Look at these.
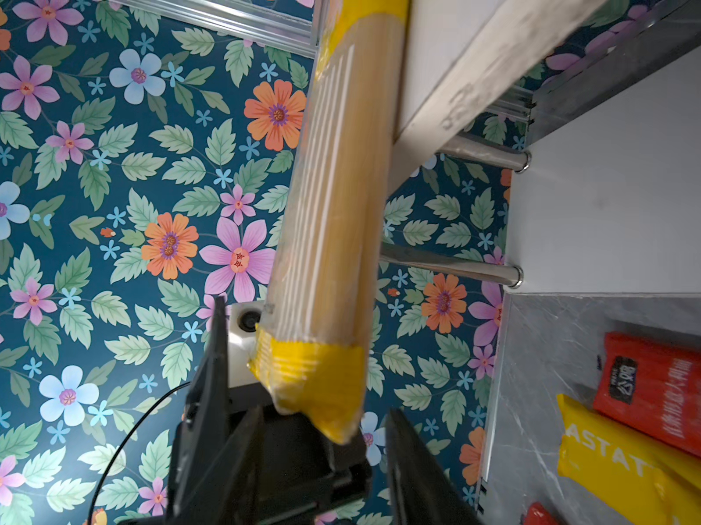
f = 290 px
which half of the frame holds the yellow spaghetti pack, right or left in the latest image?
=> Right
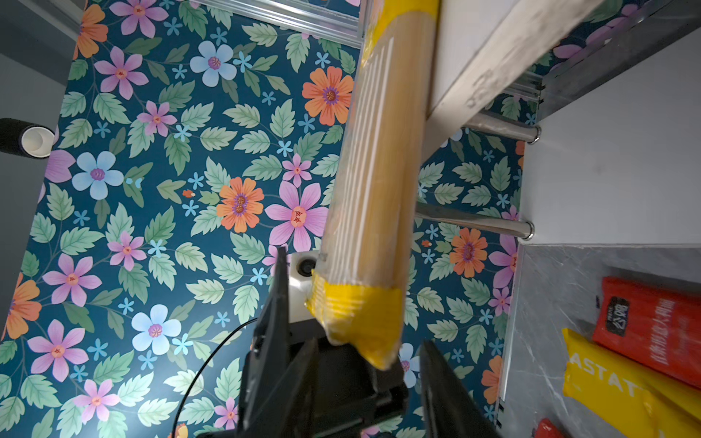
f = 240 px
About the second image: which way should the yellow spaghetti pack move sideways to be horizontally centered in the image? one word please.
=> Left
